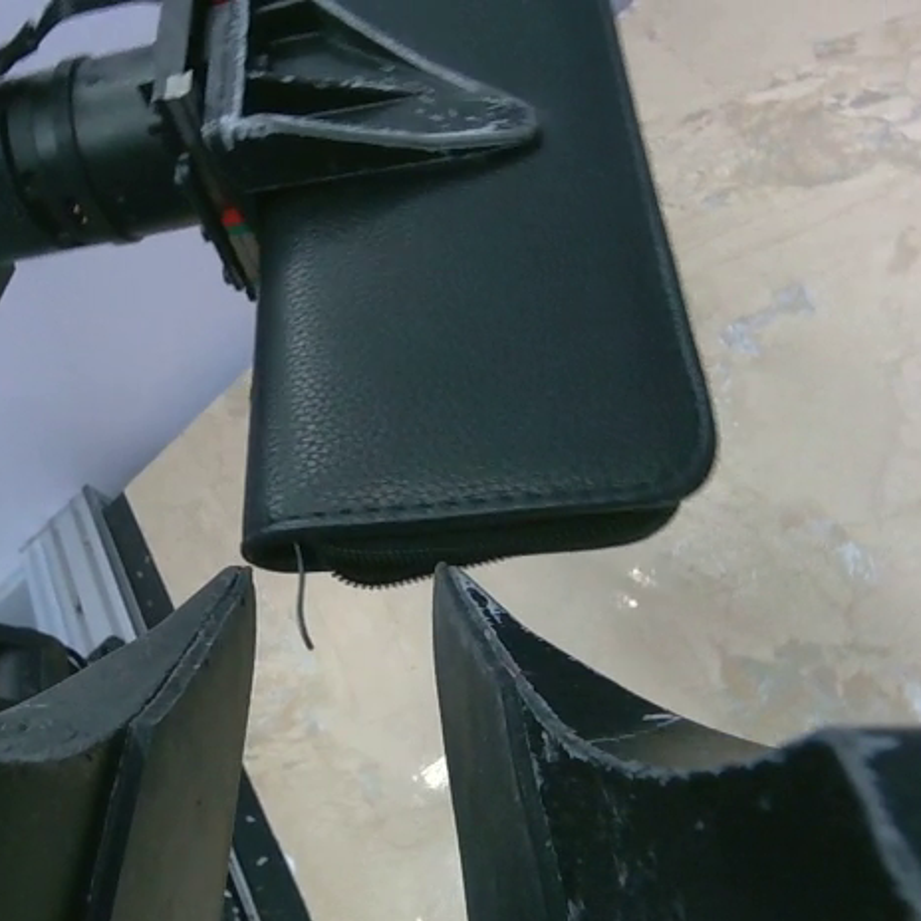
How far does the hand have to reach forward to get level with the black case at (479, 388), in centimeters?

4.7 cm

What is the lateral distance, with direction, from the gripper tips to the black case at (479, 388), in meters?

Right 0.031 m

